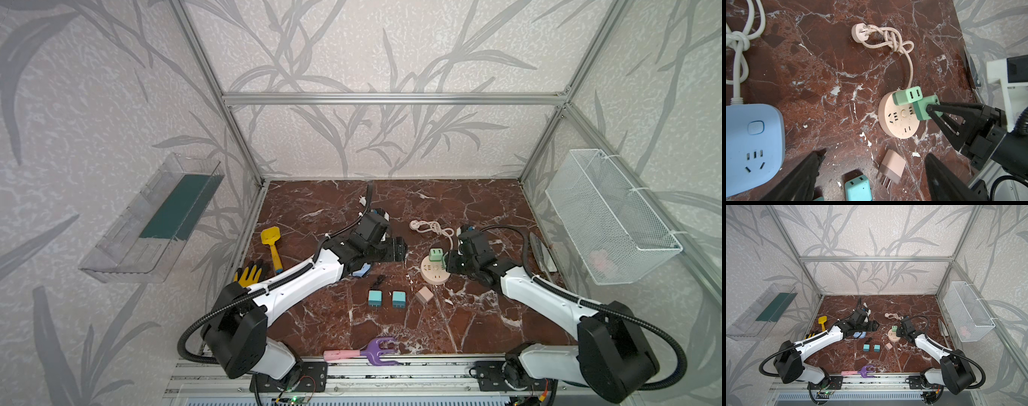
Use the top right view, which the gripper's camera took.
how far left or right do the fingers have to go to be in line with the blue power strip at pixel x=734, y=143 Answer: left: 16.5 centimeters
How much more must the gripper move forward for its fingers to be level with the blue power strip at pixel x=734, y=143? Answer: 4.8 centimeters
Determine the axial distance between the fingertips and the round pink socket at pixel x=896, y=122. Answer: 14.5 centimeters
